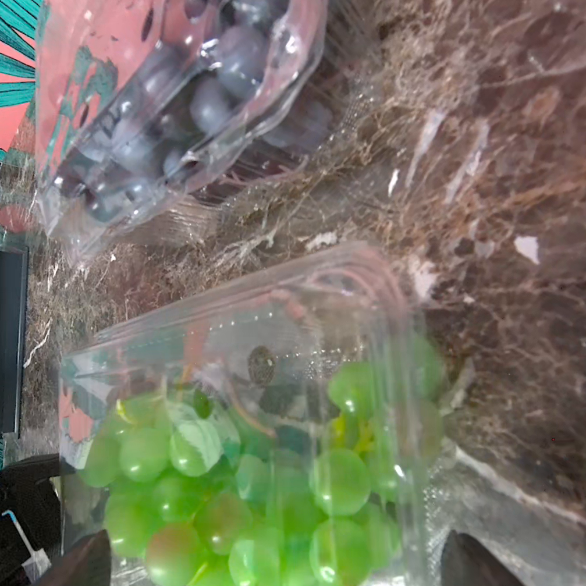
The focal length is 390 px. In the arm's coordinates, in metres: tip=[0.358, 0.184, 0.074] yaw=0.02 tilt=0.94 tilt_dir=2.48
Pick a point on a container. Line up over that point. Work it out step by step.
Container: at (247, 49)
Going straight down, the gripper lands at: (402, 494)
Error right in the picture: about 0.000 m
Error up in the picture: about 0.115 m
Picture right, in the arm's axes = (cos(yaw), sin(yaw)) = (cos(0.02), sin(0.02)) = (1.000, 0.020)
Picture up, in the arm's axes = (-sin(yaw), cos(yaw)) = (-0.020, 1.000)
Move = error right * picture right + error up * picture up = 0.000 * (1.000, 0.020) + 0.115 * (-0.020, 1.000) = (-0.002, 0.115) m
Target = tip + move = (0.358, 0.184) + (-0.002, 0.115) = (0.356, 0.299) m
Length of the move = sqrt((-0.002)^2 + 0.115^2) = 0.115 m
Lined up to begin with (within 0.02 m)? 0.115 >= 0.02, so no
